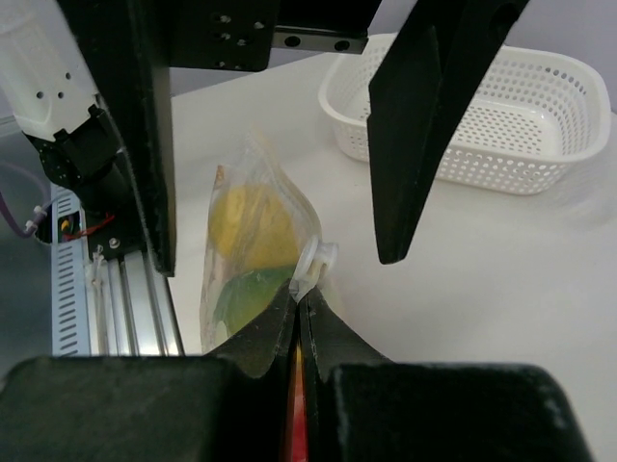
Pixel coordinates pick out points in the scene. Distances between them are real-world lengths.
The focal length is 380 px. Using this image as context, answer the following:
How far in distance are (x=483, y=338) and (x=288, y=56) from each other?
62.5 cm

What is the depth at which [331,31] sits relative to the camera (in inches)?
5.61

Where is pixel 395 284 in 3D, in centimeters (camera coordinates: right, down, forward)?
(9.9, 5.7, 42.7)

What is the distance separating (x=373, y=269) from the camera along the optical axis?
1.445 feet

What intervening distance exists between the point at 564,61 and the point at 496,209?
0.804ft

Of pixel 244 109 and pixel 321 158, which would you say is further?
pixel 244 109

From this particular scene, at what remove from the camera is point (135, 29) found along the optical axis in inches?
3.29

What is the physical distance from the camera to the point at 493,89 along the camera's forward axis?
1.942 feet

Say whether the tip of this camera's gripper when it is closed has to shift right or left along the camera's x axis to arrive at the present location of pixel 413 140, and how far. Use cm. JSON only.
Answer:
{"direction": "right", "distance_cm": 3.7}

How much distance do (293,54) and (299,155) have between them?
30.3 cm

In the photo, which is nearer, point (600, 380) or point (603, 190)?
point (600, 380)

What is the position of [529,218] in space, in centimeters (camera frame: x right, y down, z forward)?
(27.6, -1.9, 46.8)

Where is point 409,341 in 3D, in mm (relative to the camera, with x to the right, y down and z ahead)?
(104, 110, 387)

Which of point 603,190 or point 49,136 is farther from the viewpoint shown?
point 603,190

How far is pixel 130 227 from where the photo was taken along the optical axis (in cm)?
49.3

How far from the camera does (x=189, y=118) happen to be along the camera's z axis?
644mm

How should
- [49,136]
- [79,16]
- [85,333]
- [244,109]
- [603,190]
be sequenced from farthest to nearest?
1. [244,109]
2. [603,190]
3. [85,333]
4. [49,136]
5. [79,16]

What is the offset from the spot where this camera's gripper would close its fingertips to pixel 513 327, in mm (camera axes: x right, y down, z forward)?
(216, 77, 239)

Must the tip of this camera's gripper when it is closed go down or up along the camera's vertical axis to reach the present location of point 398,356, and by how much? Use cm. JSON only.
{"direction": "down", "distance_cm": 10.3}

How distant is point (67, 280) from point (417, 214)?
47.4 centimetres

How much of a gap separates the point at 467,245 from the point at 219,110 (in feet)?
1.506

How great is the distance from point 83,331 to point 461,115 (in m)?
0.449

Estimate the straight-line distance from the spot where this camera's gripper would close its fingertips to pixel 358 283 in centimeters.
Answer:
29.1

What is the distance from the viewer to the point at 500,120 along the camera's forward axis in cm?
57.8

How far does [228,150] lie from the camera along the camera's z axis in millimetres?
587

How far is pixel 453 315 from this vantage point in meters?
0.400

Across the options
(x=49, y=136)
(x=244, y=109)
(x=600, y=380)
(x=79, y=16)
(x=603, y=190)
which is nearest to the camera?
(x=79, y=16)
